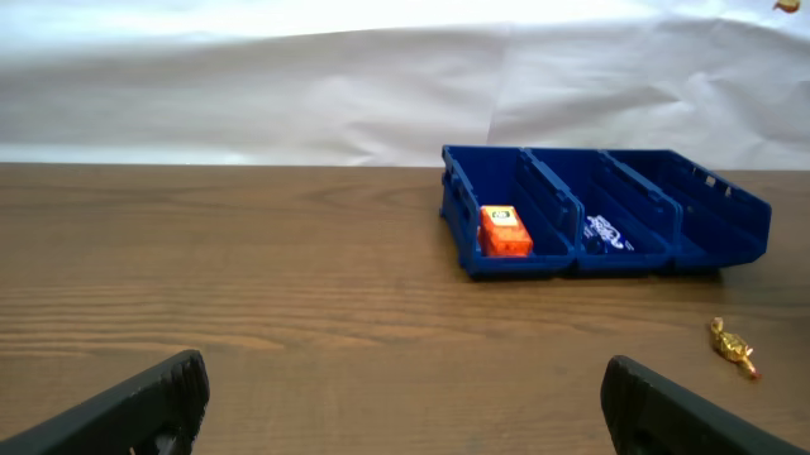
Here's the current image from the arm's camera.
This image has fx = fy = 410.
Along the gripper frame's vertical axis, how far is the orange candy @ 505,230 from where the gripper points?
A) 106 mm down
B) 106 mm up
A
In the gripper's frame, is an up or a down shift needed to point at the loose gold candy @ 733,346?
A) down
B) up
A
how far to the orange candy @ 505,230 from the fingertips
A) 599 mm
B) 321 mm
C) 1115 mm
B
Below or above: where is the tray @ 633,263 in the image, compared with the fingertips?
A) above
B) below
A
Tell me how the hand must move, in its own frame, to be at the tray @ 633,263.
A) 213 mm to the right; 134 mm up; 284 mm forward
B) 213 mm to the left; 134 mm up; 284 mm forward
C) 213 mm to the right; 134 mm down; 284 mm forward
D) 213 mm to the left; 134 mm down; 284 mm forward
C
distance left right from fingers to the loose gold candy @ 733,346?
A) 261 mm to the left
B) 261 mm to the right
B
